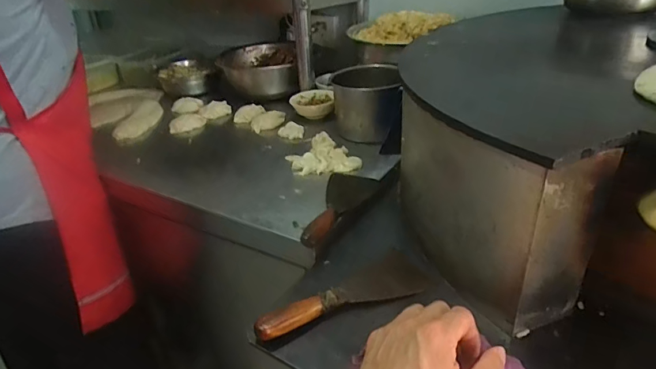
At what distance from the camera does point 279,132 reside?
0.847 meters

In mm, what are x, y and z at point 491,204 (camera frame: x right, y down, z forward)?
(150, 19, 410)

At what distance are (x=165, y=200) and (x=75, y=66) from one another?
320 millimetres

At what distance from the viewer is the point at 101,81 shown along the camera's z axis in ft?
3.611

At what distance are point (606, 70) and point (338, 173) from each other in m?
0.473

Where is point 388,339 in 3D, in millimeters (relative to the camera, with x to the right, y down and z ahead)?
(51, 131, 375)

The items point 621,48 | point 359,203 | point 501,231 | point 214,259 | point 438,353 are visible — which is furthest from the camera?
point 214,259

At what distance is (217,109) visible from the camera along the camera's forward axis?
95.5cm

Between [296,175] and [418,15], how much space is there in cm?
47.2

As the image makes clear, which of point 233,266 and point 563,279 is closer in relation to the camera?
point 563,279

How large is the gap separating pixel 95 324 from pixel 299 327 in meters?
0.482

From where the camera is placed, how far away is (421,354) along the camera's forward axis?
0.346 meters

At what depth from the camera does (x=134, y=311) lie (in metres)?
1.104

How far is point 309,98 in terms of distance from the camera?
36.76 inches

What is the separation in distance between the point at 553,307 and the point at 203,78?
0.867m

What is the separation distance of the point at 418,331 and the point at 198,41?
120.8cm

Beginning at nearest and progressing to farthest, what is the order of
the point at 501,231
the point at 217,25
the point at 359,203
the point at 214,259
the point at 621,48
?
the point at 501,231 < the point at 359,203 < the point at 621,48 < the point at 214,259 < the point at 217,25

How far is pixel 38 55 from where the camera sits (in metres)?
0.731

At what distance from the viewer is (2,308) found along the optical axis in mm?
846

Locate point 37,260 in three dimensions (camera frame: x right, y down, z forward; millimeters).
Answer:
(-531, 139, 812)

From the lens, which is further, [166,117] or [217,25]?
[217,25]

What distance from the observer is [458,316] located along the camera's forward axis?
0.381 metres
